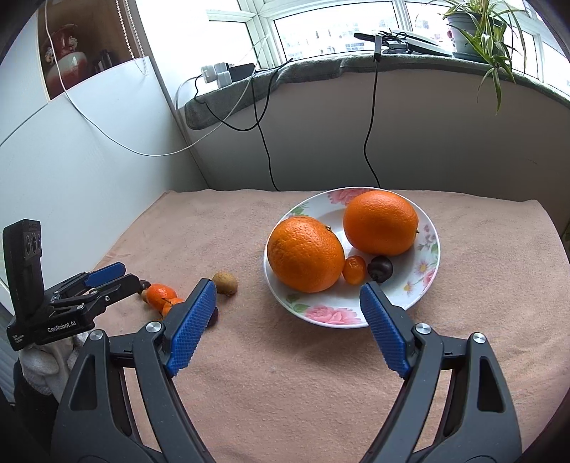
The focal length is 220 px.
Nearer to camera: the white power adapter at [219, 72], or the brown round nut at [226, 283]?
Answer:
brown round nut
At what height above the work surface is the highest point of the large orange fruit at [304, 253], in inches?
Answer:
3
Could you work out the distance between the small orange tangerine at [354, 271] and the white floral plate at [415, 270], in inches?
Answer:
2
